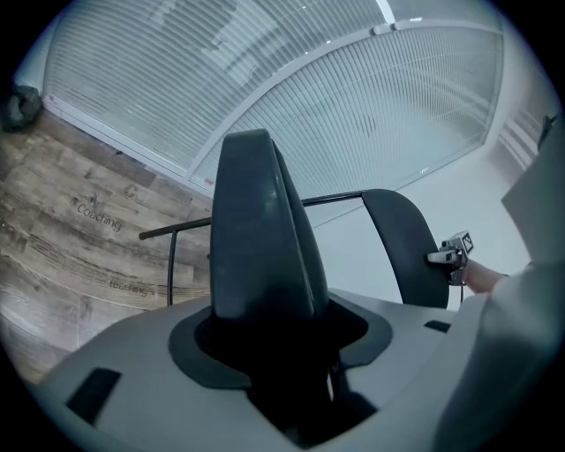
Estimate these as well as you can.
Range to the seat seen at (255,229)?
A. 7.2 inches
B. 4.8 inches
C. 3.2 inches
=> C
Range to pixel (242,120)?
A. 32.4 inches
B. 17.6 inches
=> B
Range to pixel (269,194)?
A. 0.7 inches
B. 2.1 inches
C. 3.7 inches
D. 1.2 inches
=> C
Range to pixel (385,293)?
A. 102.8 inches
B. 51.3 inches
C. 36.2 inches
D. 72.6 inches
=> C
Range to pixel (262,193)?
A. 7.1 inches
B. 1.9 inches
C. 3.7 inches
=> C
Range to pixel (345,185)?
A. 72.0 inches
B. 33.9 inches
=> B
